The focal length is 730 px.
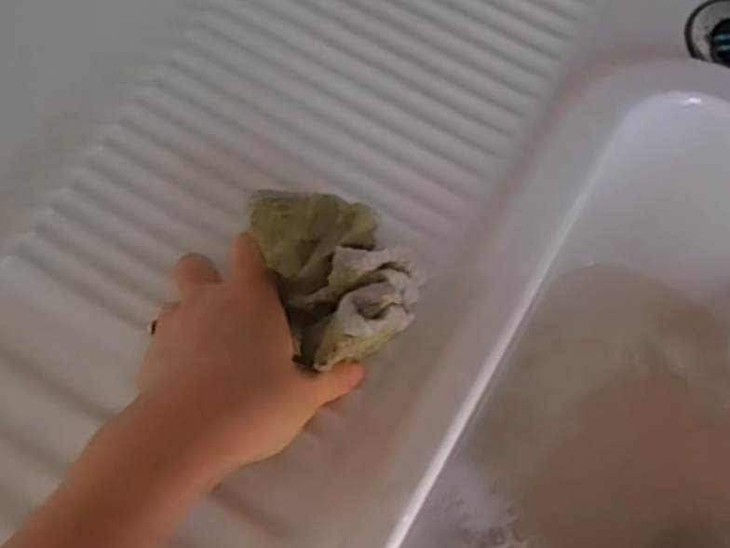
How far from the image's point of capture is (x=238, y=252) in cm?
33.8

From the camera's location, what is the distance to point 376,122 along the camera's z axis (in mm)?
410

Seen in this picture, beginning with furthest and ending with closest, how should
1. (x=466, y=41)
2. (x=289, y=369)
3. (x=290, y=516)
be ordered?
(x=466, y=41)
(x=290, y=516)
(x=289, y=369)

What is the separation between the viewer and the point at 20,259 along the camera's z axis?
1.217 feet

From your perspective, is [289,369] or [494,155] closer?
[289,369]

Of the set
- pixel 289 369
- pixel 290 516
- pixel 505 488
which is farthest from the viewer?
pixel 505 488

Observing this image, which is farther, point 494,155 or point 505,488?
point 505,488

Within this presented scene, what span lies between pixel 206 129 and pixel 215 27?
7.0 cm

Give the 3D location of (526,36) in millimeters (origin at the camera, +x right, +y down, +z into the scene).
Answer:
(94, -139, 428)

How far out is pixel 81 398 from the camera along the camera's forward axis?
1.160ft

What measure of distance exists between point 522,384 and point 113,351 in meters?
0.299

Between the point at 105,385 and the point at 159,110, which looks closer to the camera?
the point at 105,385

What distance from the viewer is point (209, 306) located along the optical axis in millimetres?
306

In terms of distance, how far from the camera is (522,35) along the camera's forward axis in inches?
16.88

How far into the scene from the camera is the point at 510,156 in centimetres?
40.4

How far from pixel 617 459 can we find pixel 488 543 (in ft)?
0.362

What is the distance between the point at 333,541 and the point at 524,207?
19.8 centimetres

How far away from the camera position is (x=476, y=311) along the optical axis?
36.8cm

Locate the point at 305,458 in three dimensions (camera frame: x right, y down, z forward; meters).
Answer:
(-0.029, 0.089, 0.349)

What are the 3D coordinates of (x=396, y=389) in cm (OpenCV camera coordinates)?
(1.5, 5.6, 35.4)

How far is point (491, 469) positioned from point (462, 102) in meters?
0.254

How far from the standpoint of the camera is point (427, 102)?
0.416 meters
